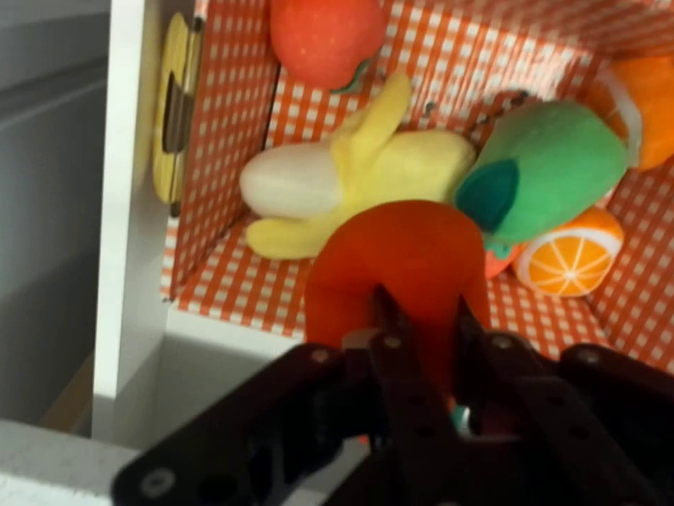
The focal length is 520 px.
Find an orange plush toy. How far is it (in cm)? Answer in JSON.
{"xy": [328, 32], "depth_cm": 23.6}
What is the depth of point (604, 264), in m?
0.289
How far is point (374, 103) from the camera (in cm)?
27.2
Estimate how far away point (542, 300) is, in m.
0.318
